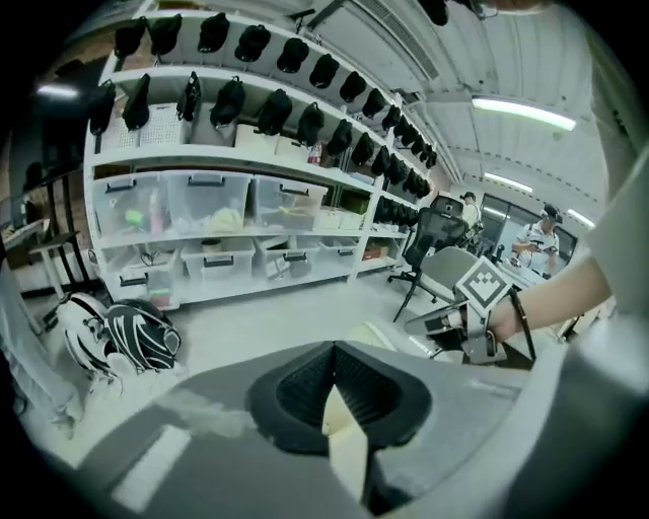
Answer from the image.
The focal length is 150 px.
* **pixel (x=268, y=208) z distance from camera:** 79.1 cm
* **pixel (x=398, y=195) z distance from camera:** 163.2 cm
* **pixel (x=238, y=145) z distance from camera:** 63.0 cm
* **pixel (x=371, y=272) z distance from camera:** 204.1 cm
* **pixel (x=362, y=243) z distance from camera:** 147.2 cm
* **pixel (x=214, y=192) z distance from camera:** 58.7 cm
